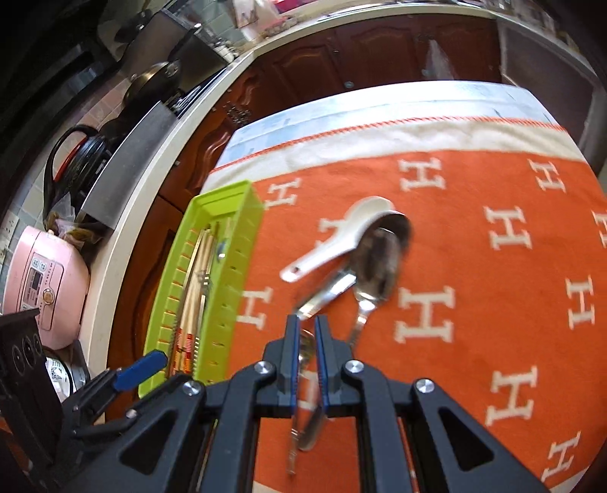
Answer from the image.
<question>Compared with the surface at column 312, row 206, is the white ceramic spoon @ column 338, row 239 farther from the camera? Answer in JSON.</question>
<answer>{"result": false}</answer>
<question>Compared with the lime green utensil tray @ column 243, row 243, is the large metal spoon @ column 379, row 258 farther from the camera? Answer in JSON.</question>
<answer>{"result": false}</answer>
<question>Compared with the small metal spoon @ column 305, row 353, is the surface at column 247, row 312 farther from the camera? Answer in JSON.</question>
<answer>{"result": true}</answer>
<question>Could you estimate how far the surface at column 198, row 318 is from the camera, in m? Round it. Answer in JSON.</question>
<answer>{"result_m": 0.26}</answer>
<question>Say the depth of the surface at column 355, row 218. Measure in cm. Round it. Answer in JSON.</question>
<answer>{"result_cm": 22}</answer>
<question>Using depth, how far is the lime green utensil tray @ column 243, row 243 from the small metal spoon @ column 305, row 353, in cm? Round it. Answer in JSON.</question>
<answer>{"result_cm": 14}</answer>
